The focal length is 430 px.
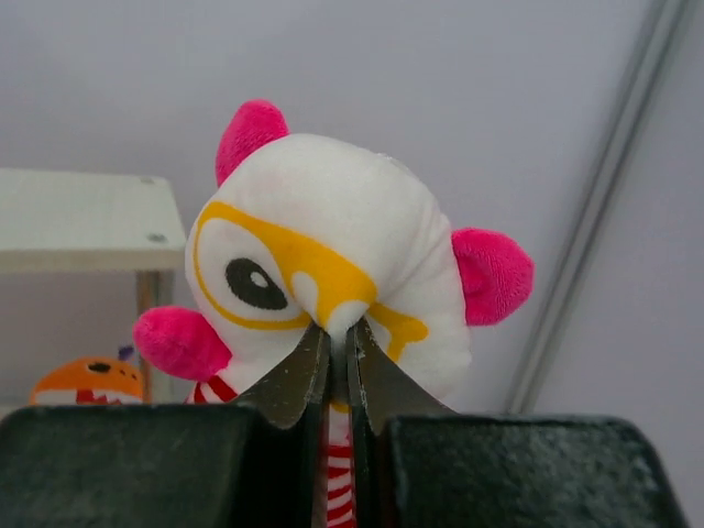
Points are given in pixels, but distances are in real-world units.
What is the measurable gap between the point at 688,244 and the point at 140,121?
59.0 centimetres

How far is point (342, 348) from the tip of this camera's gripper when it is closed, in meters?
0.033

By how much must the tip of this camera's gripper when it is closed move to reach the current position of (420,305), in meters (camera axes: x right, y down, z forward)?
(0.028, -0.007, 0.002)

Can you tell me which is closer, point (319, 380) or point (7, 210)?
point (319, 380)

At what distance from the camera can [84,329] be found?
57.1 centimetres

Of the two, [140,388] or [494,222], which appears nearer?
[140,388]

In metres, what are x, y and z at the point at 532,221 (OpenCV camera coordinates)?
(0.239, -0.061, 0.566)

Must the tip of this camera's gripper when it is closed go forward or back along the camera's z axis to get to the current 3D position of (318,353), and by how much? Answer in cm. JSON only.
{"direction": "back", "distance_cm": 4.3}

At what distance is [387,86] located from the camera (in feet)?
1.603

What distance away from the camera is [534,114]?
0.514 m

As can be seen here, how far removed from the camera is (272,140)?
0.166 metres

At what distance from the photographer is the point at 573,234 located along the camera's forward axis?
1.868 ft

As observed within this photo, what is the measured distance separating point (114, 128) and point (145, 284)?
0.911 feet

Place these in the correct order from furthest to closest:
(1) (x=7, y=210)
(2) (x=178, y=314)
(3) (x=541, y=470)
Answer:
1. (1) (x=7, y=210)
2. (2) (x=178, y=314)
3. (3) (x=541, y=470)

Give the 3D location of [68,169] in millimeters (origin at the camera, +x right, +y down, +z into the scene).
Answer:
(-328, -113, 494)

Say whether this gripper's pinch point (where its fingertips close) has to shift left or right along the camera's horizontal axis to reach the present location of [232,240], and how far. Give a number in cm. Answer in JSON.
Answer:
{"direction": "left", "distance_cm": 3.7}

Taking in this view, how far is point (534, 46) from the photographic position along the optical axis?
485 mm

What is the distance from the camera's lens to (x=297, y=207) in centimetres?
13.8

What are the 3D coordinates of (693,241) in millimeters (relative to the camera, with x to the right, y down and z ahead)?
(332, -25, 414)

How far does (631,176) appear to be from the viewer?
1.643 ft

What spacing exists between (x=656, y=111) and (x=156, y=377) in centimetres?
57.1

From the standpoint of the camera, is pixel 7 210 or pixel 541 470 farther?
pixel 7 210

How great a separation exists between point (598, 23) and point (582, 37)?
22 mm

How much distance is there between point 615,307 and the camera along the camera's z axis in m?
0.503

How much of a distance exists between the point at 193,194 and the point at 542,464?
1.757 ft

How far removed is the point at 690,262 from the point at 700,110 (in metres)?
0.153

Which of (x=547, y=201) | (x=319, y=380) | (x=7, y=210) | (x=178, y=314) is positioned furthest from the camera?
(x=547, y=201)
